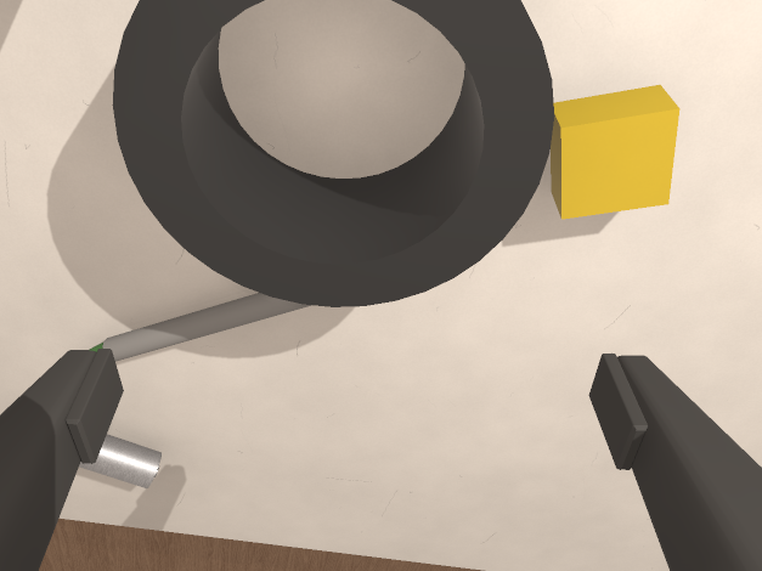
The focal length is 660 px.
### Find the depth of the pen.
26.1 cm.

### How far is the point at (x=459, y=543) in front of your fingers, counting only the gripper's forward direction?
About 13.7 cm, forward only.

### The roll of tape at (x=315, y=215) closer than 5 cm to the fingertips? Answer yes or no.
No

